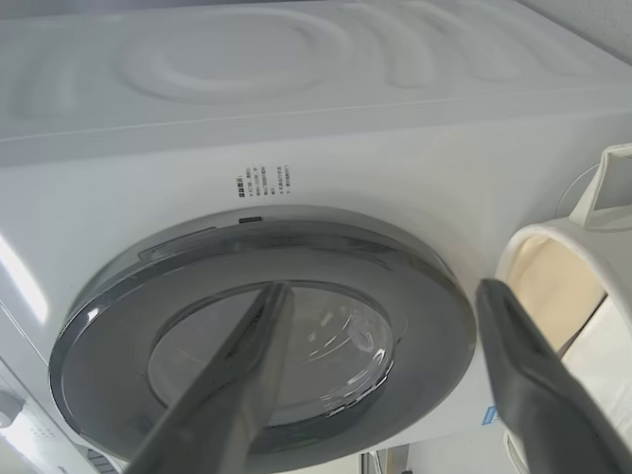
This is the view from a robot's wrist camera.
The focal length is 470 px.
Looking through the camera, the surface at [614, 127] is about 0.441 metres away.
Relative to the camera, the surface at [497, 63] is deeper than the surface at [83, 229] by 0.085 metres.
distance from the surface at [614, 127] to the surface at [283, 427] is roughly 0.612 metres
The surface at [219, 196] appears at a camera distance of 0.437 metres.
The Euclidean distance from the surface at [386, 24] to the surface at [219, 196] measures 0.384 metres.
Seen from the camera, of the surface at [367, 228] and the surface at [283, 427] the further one is the surface at [283, 427].
By my estimate, the surface at [386, 24] is 0.647 metres from the camera.
